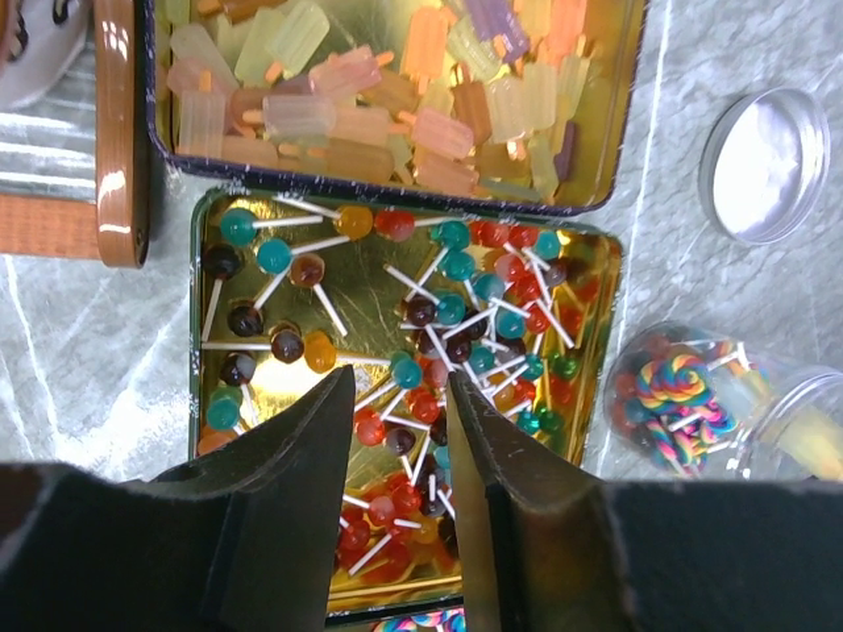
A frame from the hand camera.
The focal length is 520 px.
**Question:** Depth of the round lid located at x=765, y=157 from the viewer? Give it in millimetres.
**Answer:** 297 millimeters

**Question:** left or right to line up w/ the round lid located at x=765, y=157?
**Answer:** right

